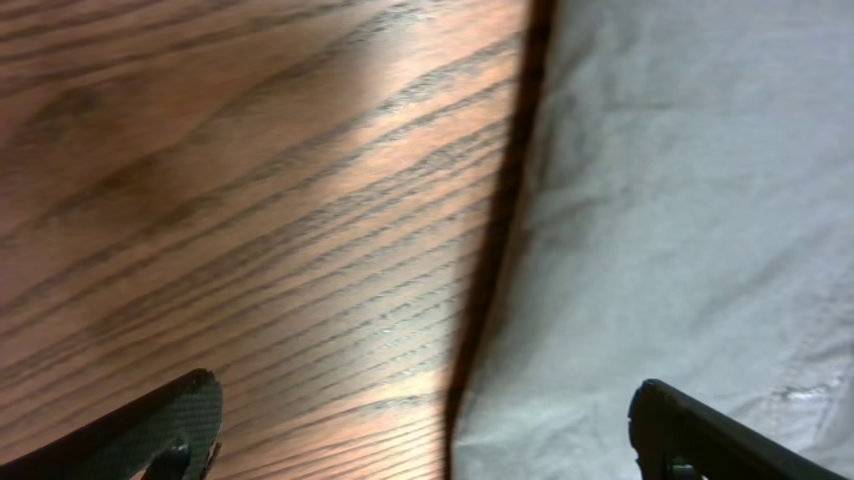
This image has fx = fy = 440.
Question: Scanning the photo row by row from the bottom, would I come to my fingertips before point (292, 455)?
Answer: No.

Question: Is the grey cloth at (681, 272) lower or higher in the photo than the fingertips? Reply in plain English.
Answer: In the photo, the grey cloth at (681, 272) appears higher than the fingertips.

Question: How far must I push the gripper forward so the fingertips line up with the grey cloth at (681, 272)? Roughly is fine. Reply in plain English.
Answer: Along where the gripper points, the separation between its tips and the grey cloth at (681, 272) is 8 centimetres.

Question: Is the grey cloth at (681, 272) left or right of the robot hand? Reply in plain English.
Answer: In this image, the grey cloth at (681, 272) sits on the gripper's right.

